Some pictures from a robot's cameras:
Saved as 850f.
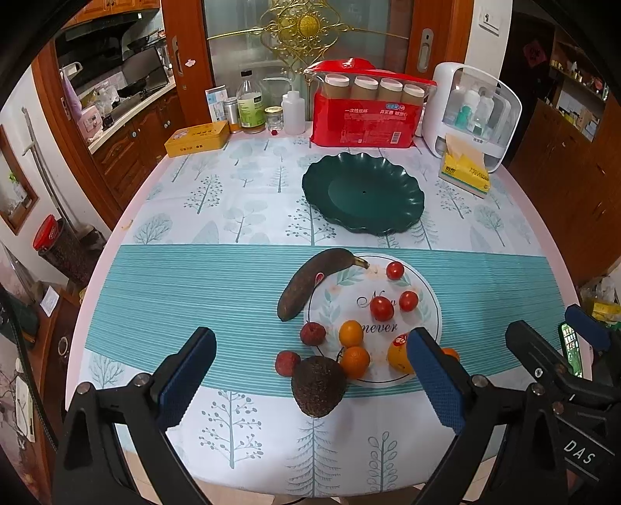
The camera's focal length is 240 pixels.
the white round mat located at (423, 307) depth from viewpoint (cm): 32.2
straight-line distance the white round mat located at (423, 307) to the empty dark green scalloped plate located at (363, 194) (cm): 24.3
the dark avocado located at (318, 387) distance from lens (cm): 21.5
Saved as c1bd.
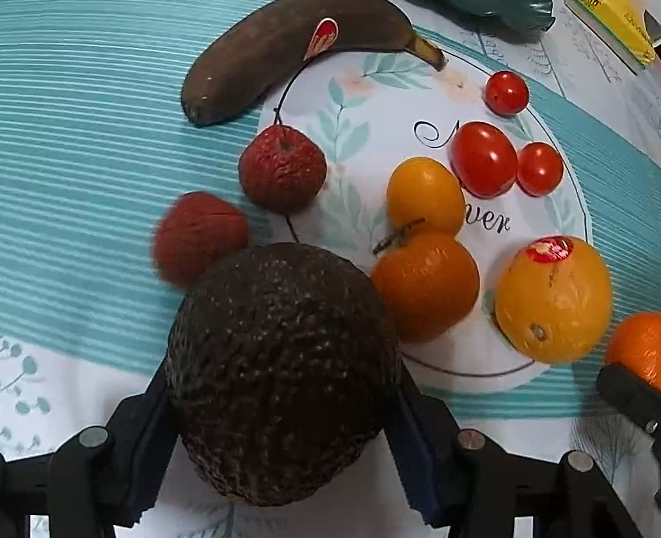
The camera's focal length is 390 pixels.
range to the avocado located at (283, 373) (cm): 7.3
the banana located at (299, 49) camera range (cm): 15.5
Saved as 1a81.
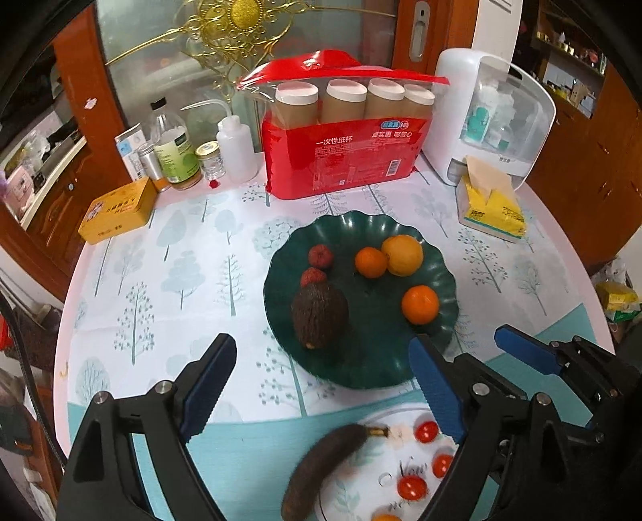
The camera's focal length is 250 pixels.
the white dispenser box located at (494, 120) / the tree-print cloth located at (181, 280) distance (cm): 65.5
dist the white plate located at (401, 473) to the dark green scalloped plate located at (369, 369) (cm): 13.4
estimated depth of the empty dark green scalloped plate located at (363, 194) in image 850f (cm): 44.5
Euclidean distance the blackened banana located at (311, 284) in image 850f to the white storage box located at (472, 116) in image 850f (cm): 64.6
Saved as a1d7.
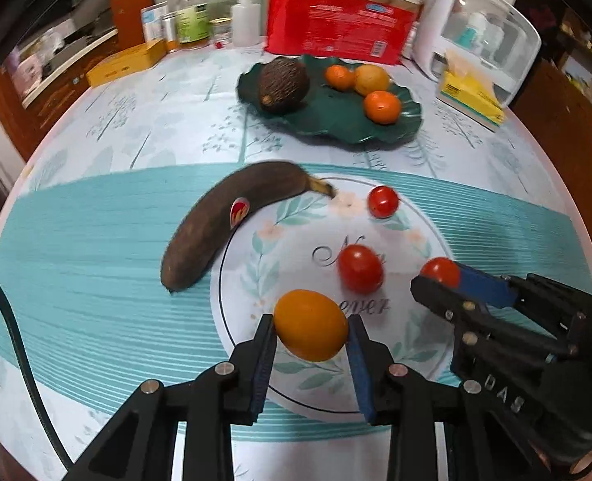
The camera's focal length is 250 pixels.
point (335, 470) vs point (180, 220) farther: point (180, 220)
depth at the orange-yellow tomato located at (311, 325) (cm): 10.4
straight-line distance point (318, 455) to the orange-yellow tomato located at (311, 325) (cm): 10.1
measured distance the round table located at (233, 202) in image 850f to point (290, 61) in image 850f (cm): 49.9
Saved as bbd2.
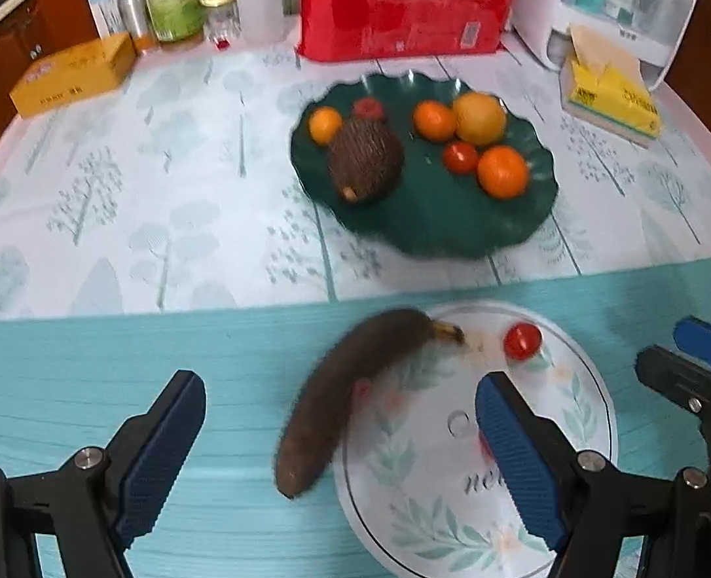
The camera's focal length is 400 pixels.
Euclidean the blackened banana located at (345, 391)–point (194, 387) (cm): 12.6
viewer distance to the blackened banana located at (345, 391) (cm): 22.1
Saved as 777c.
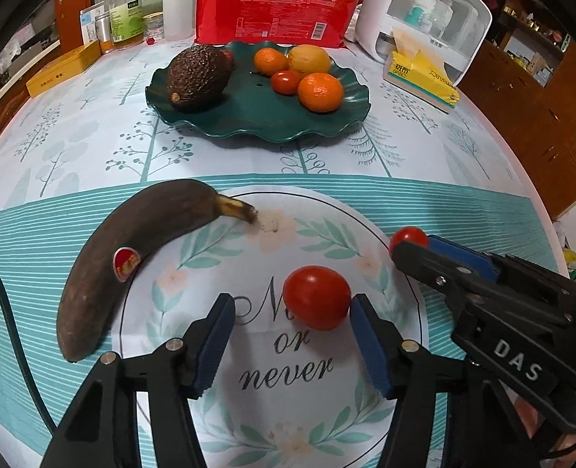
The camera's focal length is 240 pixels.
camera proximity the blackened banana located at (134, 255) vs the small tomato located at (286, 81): blackened banana
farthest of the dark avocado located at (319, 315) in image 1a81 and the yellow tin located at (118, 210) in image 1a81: yellow tin
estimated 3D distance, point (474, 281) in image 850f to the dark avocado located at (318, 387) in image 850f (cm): 32.1
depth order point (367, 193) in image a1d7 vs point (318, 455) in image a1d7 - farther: point (367, 193) in image a1d7
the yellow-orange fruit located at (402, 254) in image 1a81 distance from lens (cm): 29.0
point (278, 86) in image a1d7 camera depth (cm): 23.2
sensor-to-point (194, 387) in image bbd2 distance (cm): 10.5
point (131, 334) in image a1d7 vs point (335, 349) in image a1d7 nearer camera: point (335, 349) in image a1d7
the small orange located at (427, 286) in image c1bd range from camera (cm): 12.1
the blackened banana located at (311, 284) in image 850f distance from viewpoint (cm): 31.7
